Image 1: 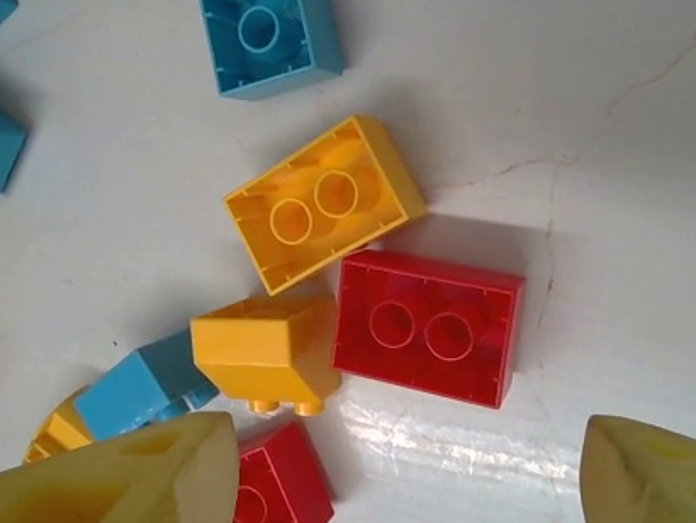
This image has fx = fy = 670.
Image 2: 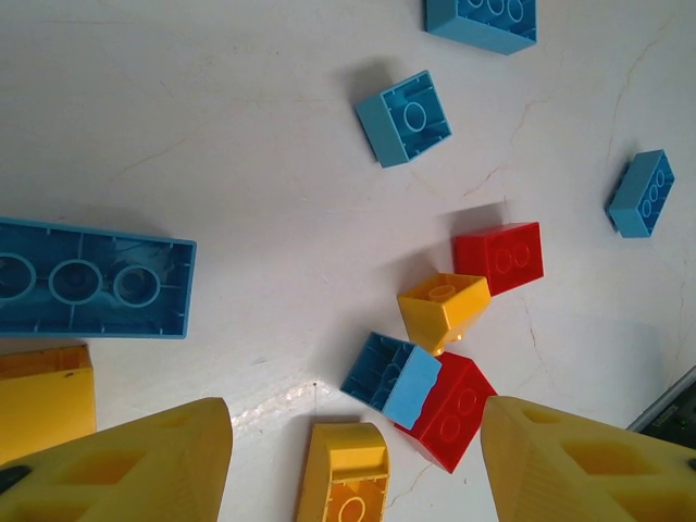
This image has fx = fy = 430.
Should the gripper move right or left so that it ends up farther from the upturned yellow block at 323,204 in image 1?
right
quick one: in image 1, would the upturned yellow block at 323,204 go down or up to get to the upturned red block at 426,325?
down
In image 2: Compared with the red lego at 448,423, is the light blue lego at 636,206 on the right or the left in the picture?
right
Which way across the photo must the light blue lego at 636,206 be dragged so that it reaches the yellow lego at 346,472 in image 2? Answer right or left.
left
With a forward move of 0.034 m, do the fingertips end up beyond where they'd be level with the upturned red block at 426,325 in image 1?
no
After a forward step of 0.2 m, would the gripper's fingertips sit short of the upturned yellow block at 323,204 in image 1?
no
